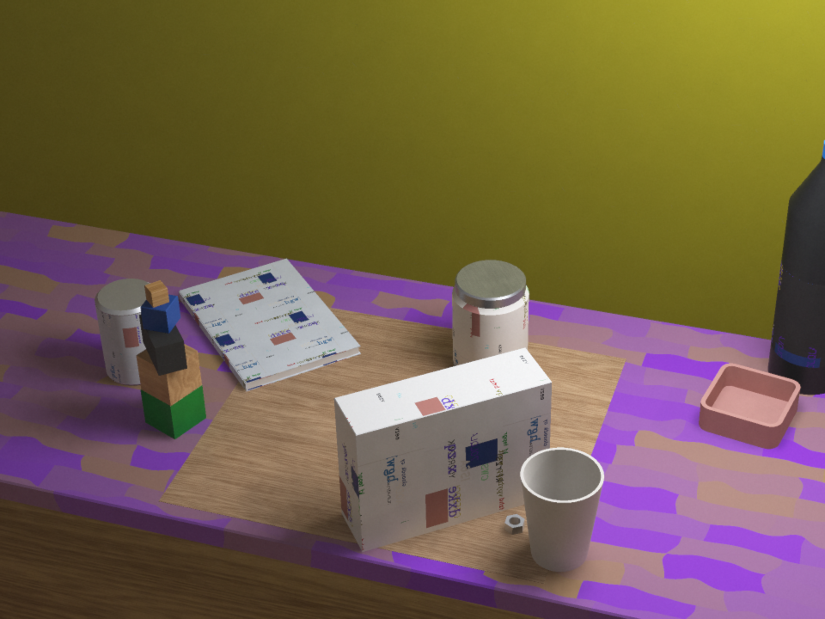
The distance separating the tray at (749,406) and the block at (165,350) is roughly 0.67 m.
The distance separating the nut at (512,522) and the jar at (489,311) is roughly 0.26 m.
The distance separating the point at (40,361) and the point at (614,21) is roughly 0.84 m.
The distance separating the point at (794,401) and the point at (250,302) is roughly 0.68 m.
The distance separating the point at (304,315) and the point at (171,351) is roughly 0.28 m.
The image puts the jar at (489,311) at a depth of 1.88 m.
